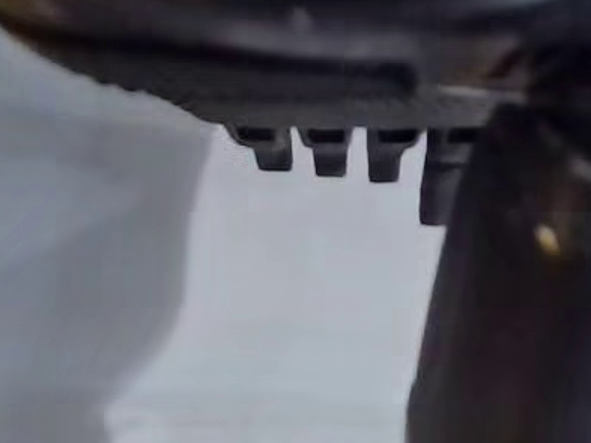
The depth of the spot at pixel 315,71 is 2.2 inches.
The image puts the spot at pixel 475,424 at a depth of 2.3 inches.
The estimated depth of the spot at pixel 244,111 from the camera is 2.8 inches.
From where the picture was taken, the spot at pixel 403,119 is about 2.6 inches away.
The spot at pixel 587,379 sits 1.8 inches from the camera.
